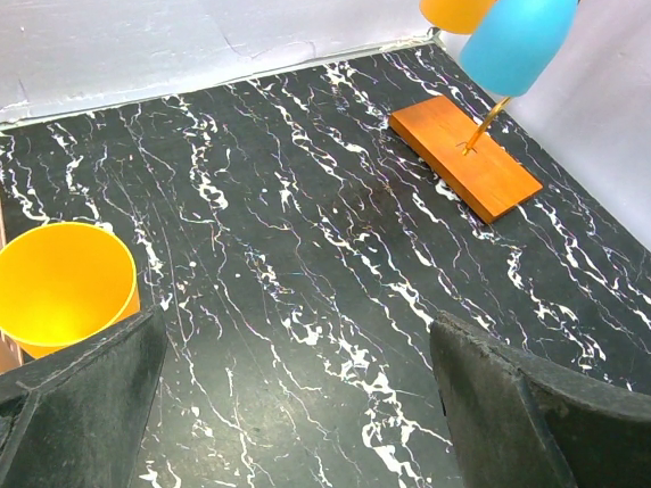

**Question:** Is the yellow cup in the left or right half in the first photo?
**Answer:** left

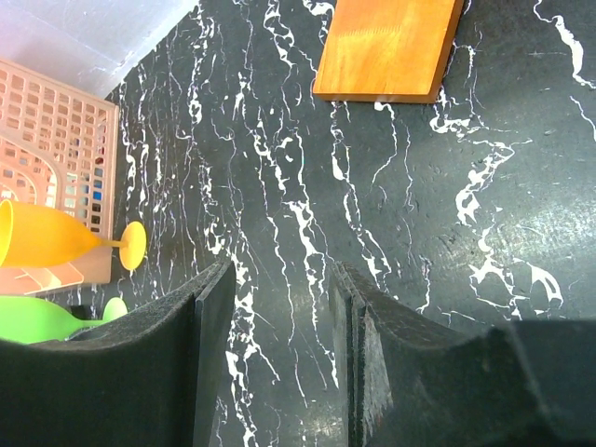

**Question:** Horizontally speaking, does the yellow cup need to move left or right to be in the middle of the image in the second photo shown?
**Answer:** right

